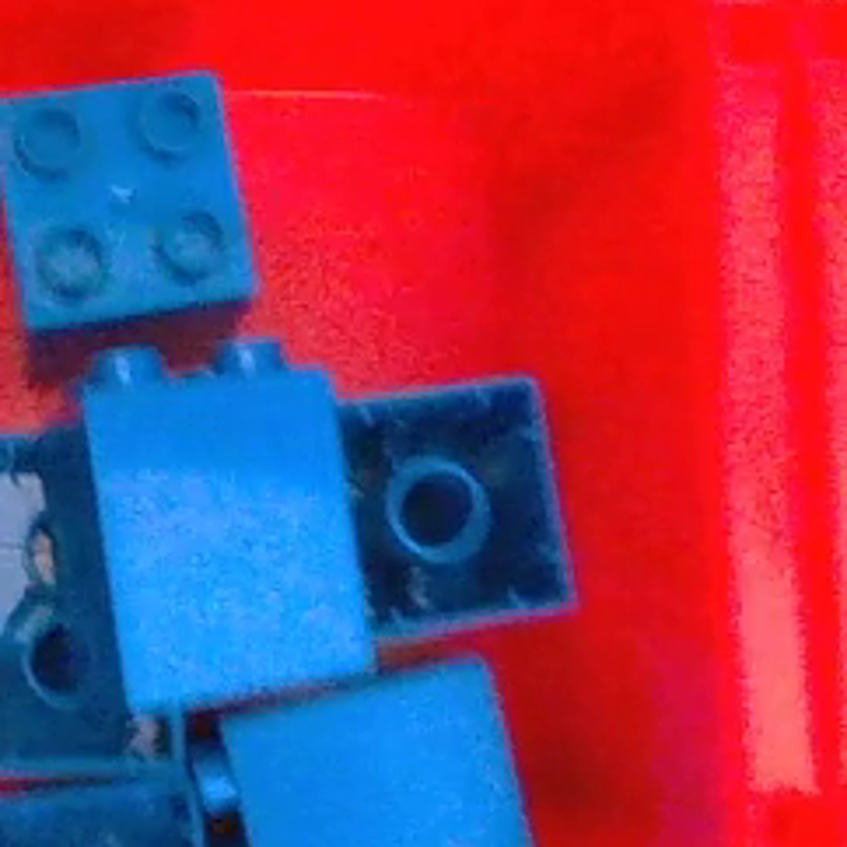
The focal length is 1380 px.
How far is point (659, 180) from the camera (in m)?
0.167
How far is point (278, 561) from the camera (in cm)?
16.3
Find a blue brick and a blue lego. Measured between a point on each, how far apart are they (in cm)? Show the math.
Blue brick: pixel (218, 474), depth ≈ 16.3 cm
Blue lego: pixel (120, 187), depth ≈ 18.2 cm
Gap in the image plane ≈ 4.2 cm
Depth gap = 18.2 − 16.3 = 1.9 cm
Straight-line distance = √(gap in the image plane² + depth gap²) = √(4.2² + 1.9²) = 4.6 cm
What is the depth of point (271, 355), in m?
0.169
